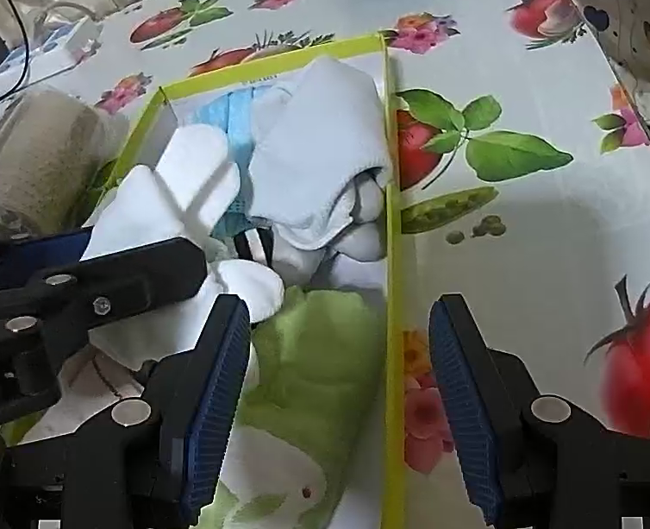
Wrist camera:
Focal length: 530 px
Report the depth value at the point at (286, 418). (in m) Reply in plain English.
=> Close to 0.162 metres.
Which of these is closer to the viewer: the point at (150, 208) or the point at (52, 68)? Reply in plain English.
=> Pretty sure it's the point at (150, 208).
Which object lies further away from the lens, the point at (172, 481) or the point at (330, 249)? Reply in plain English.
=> I'd go with the point at (330, 249).
